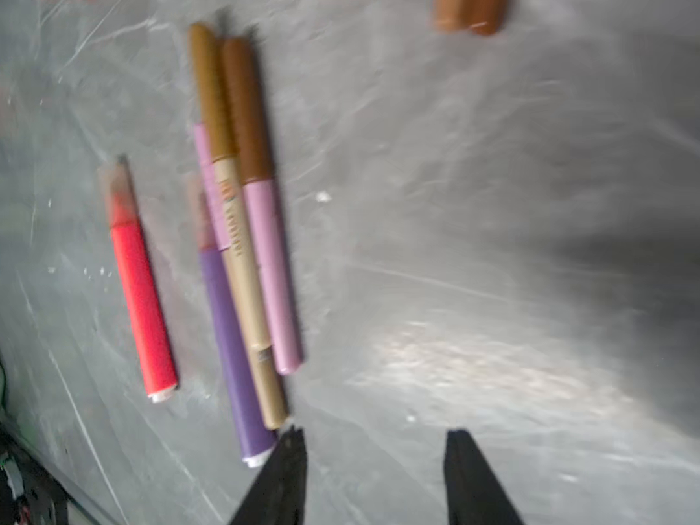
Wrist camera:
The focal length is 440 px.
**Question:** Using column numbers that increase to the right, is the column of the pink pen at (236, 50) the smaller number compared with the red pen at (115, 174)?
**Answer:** no

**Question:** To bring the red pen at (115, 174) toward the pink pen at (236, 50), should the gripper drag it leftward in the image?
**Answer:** no

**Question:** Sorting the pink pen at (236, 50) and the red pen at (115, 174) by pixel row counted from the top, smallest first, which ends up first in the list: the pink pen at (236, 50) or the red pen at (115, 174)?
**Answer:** the pink pen

